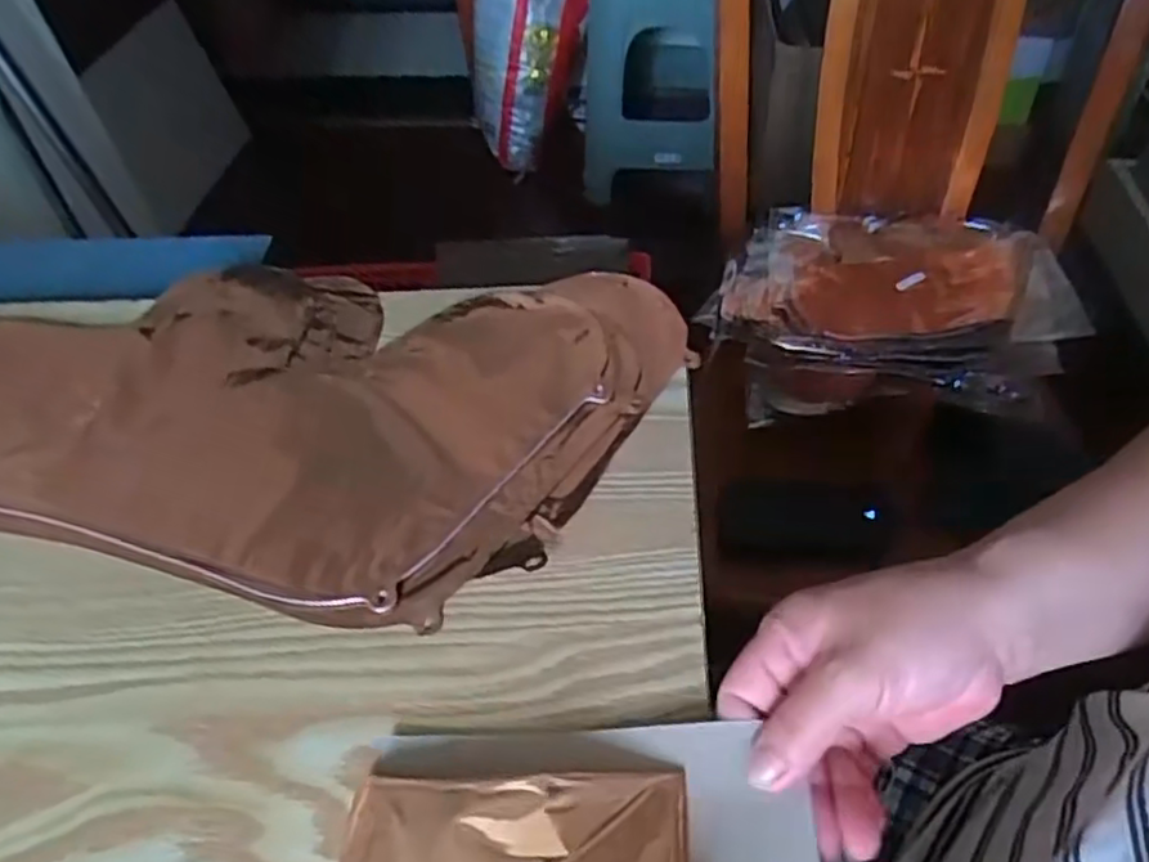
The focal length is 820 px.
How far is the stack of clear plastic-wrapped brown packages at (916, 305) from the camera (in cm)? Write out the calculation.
Endpoints: (692, 320), (1082, 310)
Physical size ≈ 39.8 cm
Size in the image = √((1082 - 692)² + (320 - 310)²) = 390 px
Distance from the camera = focal length · physical size / size in the image = 820 · 39.8 / 390 = 83.7 cm
